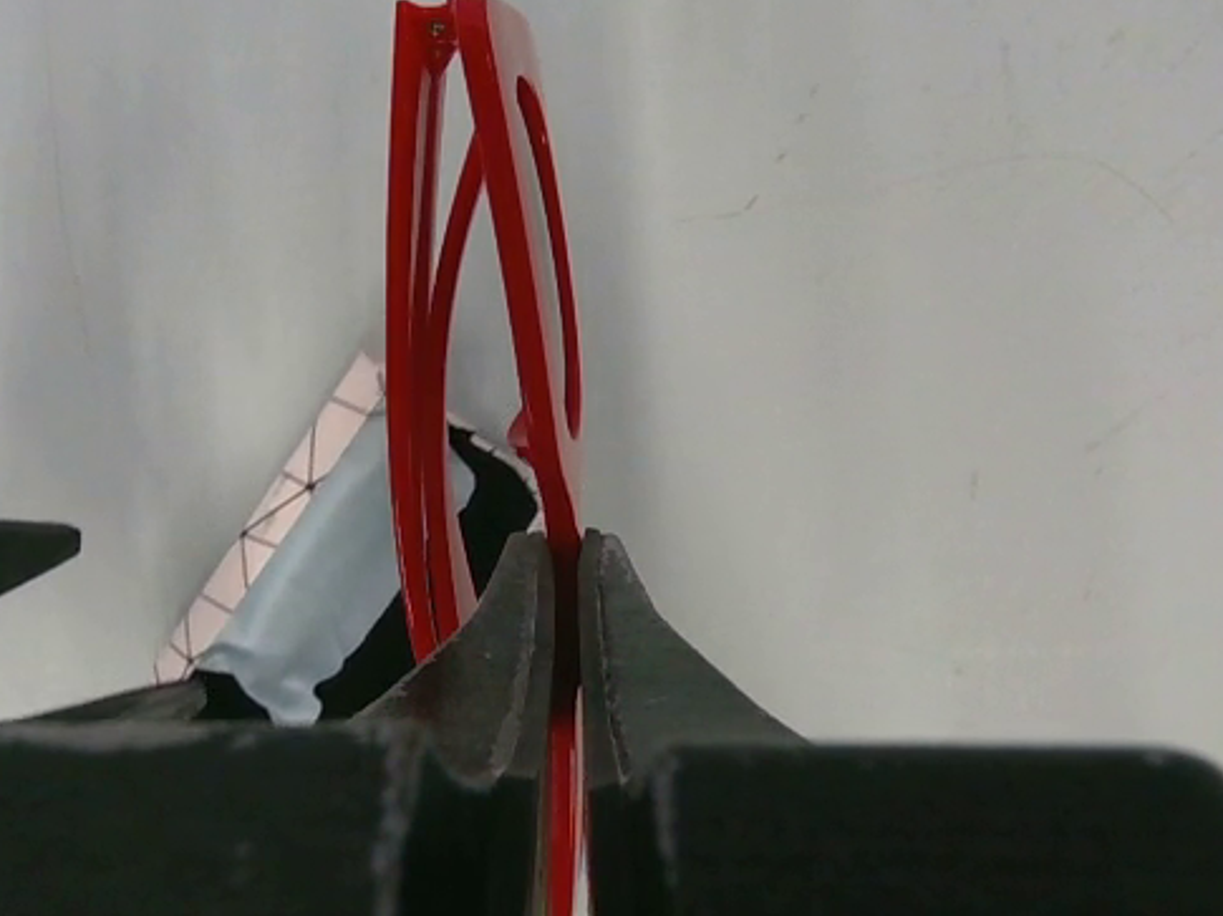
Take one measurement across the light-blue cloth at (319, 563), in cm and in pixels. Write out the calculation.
True size ≈ 4.7 cm
Opposite edges: (284, 540), (385, 607)
Size in pixels = √((385 − 284)² + (607 − 540)²) = 121 px
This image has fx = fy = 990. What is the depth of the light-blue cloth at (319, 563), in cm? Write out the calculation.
Depth = focal length × true size / size in pixels = 990 × 4.7 / 121 = 38.5 cm
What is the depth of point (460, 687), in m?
0.088
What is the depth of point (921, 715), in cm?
34.1
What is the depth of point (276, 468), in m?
0.404
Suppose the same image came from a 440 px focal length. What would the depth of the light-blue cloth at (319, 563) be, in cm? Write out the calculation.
Depth = focal length × true size / size in pixels = 440 × 4.7 / 121 = 17.1 cm
